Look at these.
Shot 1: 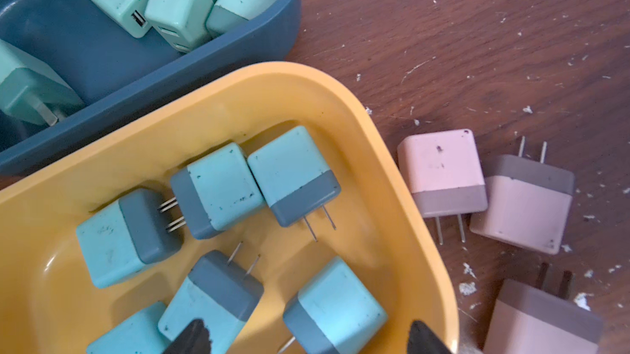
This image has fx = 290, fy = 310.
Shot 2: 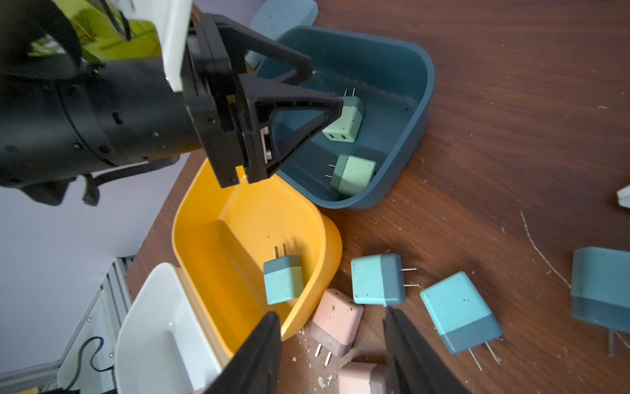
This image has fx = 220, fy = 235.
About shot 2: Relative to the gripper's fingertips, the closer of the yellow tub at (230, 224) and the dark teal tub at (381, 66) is the dark teal tub.
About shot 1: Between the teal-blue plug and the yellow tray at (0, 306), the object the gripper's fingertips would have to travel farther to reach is the yellow tray.
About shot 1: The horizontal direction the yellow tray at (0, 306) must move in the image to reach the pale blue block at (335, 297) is right.
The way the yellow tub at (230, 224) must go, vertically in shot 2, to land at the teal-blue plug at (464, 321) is down.
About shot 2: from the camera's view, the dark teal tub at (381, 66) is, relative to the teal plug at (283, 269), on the right.
